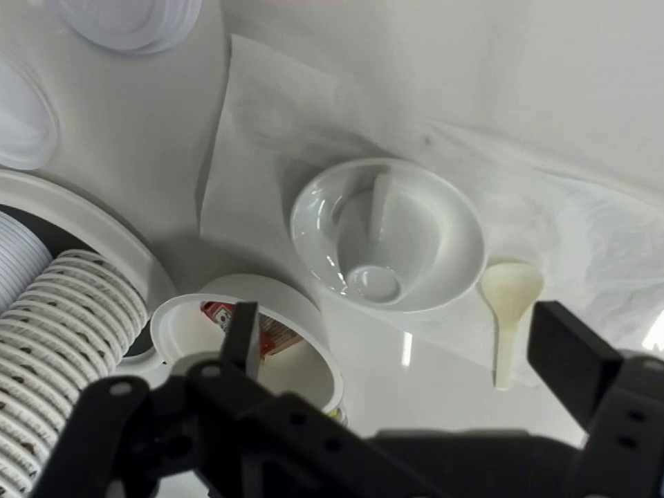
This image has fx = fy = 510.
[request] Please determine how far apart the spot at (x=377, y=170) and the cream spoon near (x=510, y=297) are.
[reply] 12.3 cm
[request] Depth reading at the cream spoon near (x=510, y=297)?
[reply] 32.9 cm
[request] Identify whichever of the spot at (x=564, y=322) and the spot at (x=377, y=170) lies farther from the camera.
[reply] The spot at (x=377, y=170)
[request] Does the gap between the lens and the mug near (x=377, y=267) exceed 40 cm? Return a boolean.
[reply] False
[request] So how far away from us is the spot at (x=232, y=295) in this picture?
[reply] 32.5 cm
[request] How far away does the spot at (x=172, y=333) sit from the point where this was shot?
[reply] 40.0 cm
